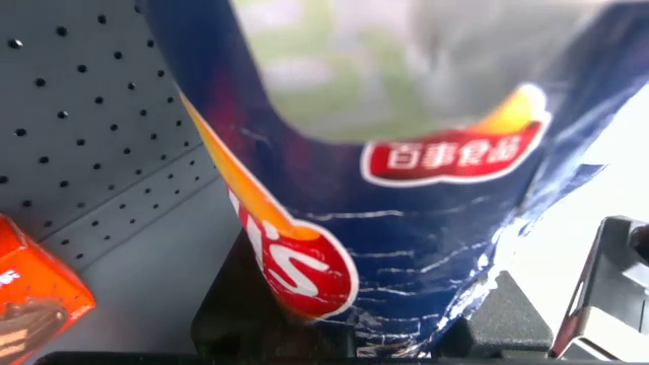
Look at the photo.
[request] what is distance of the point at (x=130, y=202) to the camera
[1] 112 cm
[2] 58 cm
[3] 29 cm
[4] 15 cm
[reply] 3
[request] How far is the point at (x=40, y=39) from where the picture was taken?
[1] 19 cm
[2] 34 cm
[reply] 1
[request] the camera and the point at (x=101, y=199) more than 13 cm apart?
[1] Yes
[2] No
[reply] 1
